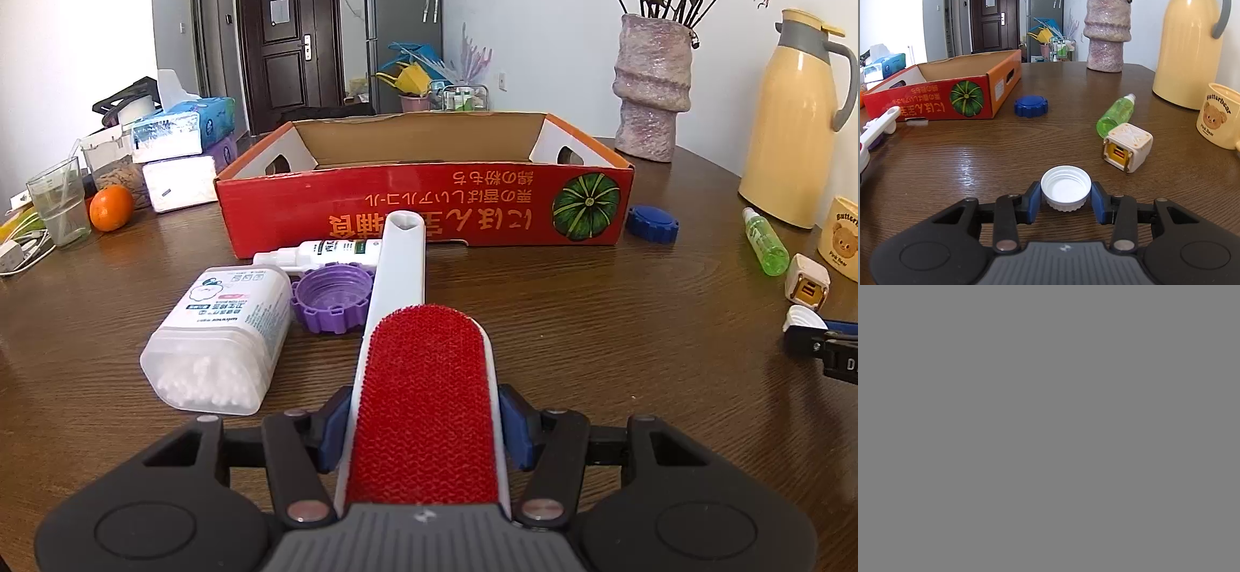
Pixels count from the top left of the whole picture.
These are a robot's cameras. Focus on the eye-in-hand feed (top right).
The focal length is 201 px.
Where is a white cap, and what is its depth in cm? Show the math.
Location: (1066, 189)
Endpoints: (1066, 165), (1066, 212)
Size in pixels = 212 − 165 = 47 px
True size ≈ 3.5 cm
Depth = focal length × true size / size in pixels = 201 × 3.5 / 47 = 15.0 cm
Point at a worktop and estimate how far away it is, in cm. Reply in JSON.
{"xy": [984, 160], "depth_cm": 21.0}
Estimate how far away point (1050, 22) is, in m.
2.252
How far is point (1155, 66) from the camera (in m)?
0.706
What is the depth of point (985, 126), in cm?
27.0
